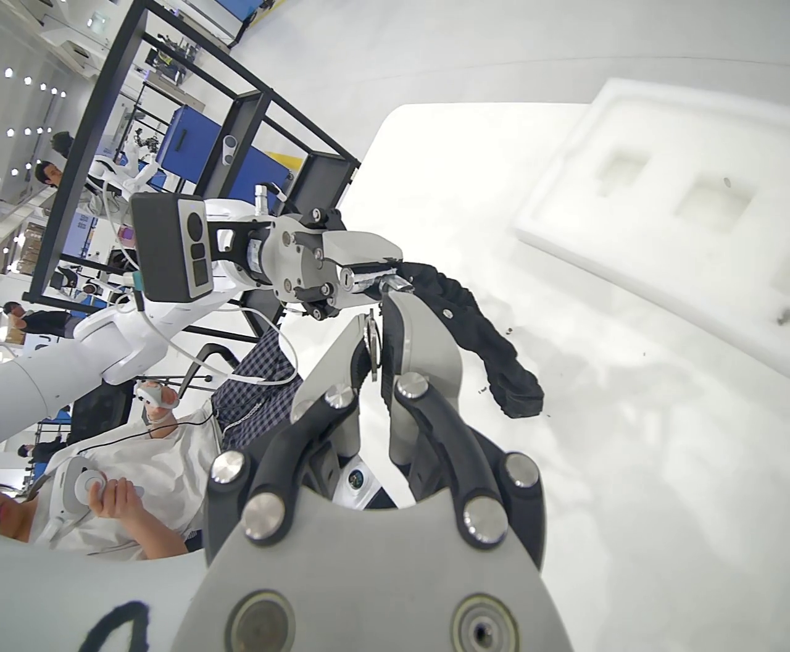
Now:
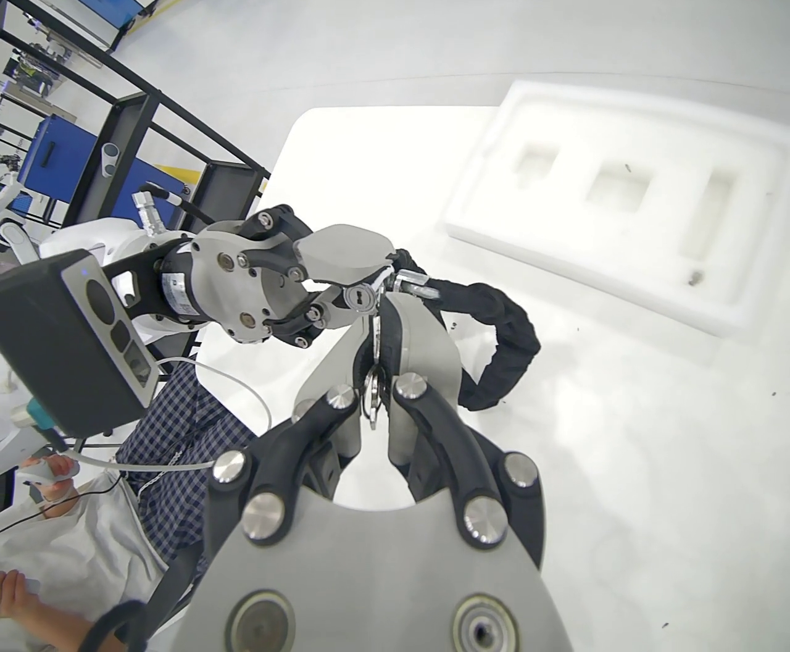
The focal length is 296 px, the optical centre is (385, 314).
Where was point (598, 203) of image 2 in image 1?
[687, 219]
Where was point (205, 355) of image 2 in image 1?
[288, 325]
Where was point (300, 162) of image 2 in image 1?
[386, 158]
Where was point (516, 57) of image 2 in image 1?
[633, 40]
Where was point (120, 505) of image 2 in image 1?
[209, 438]
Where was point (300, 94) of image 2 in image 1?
[398, 84]
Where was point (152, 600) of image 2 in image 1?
hidden
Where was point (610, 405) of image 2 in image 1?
[665, 439]
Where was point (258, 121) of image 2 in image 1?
[357, 112]
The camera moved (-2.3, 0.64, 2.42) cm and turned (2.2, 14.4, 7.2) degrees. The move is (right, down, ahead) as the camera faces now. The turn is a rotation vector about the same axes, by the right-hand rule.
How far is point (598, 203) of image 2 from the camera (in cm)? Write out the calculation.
Same point in image 1: (687, 219)
Lens distortion: too large to triangulate
Depth by eye ≈ 29.2 cm
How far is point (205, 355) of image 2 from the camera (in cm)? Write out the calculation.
Same point in image 1: (288, 325)
Lens distortion: small
Corrected for the turn = (288, 325) rotated by (-2.2, -14.4, -7.2) degrees = (199, 357)
Parallax in x = 199 − 205 = -6 px, too small to triangulate
Depth by eye ≈ 58.7 cm
